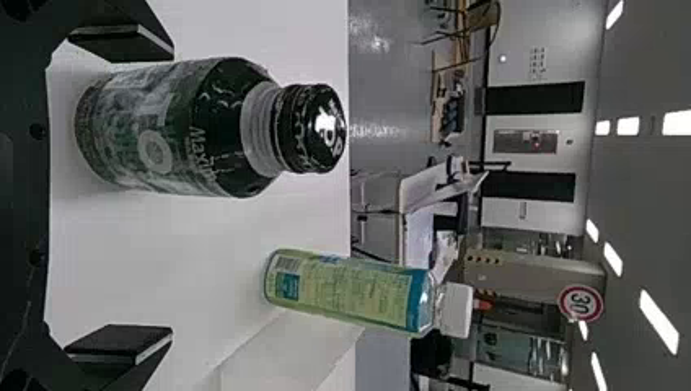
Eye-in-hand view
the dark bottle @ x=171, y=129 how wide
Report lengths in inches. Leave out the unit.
2.4
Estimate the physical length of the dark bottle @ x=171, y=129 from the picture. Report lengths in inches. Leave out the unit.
5.3
